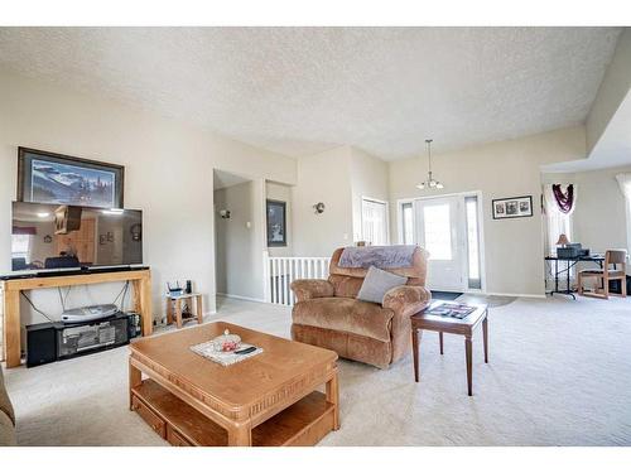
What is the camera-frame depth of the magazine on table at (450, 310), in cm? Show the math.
Edge pixels: (428, 307), (473, 312)
Physical size parallel to the image plane ≈ 32.2 cm
Size in the image = √((473 - 428)² + (312 - 307)²) = 45 px
Focal length ≈ 290 px
Depth = focal length × physical size / size in the image = 290 × 32.2 / 45 = 207.5 cm
